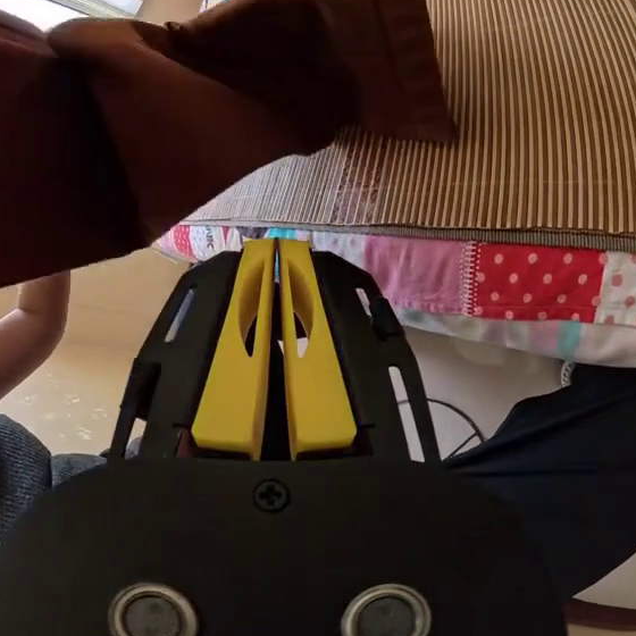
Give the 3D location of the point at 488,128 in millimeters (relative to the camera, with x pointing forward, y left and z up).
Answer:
(255, -174, 172)

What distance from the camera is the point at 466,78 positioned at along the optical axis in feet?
0.873

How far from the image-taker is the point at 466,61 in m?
0.263

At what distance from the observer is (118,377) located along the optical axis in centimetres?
146.6

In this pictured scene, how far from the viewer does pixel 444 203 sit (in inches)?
11.39

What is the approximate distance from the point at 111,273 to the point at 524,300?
6.463 feet

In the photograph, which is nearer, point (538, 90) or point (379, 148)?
point (538, 90)

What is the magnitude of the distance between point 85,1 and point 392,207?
2471 millimetres

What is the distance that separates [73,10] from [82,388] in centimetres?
234.4

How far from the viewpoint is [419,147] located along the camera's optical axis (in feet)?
1.008

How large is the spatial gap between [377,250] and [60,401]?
1412 mm

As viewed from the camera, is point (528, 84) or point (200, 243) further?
point (200, 243)

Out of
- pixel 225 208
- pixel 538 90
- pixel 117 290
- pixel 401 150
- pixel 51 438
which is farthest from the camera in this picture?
pixel 117 290

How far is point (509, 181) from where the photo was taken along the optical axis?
0.246m

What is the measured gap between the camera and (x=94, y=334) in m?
1.675

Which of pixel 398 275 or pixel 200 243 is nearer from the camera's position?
pixel 398 275

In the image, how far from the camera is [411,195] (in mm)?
314

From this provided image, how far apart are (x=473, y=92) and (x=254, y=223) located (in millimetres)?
367

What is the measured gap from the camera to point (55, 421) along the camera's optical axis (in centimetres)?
93.2

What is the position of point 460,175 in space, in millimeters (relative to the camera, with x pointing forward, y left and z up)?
(277, -143, 131)

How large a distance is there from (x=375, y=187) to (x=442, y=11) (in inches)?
10.43

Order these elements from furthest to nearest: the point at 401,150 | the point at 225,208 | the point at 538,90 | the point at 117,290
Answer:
the point at 117,290 > the point at 225,208 > the point at 401,150 > the point at 538,90

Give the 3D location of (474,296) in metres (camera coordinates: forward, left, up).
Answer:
(0.287, -0.147, 0.015)
